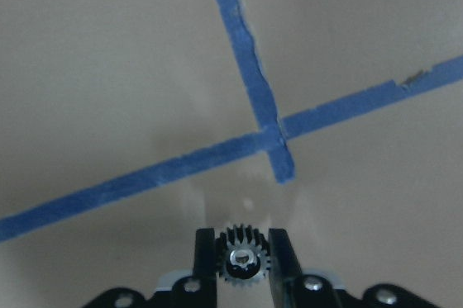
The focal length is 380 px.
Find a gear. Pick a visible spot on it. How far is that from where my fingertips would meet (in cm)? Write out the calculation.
Where the fingertips would meet: at (241, 252), depth ~ 16.0 cm
Gear: at (243, 246), depth ~ 14.2 cm
Ahead = object depth - fingertip depth = 14.2 - 16.0 = -1.8 cm
Right of the fingertips ~ -0.1 cm
Down from the fingertips ~ -0.9 cm
Distance = sqrt(ahead**2 + right**2 + down**2) = sqrt((-1.8)**2 + (-0.1)**2 + (-0.9)**2) = 2.0 cm
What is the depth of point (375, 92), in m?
0.160
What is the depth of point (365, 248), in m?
0.177
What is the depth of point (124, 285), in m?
0.177
